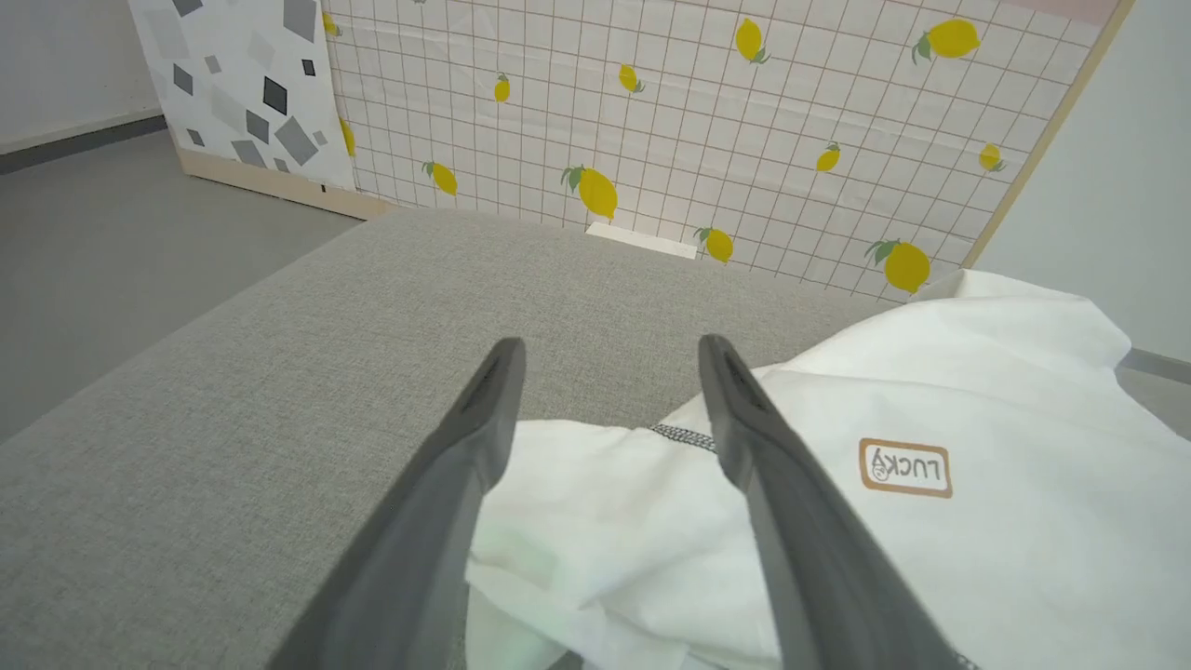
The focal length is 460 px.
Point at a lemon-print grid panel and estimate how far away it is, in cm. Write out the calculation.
Pixel: (651, 111)
Endpoints: (353, 149), (1031, 149)
Apparent span = 1031 − 353 = 678 px
Actual span ≈ 126.1 cm
Depth = focal length × actual span / apparent span = 460 × 126.1 / 678 = 85.6 cm
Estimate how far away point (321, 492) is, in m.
0.194
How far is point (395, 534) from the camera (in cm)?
6.4
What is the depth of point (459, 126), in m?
0.911
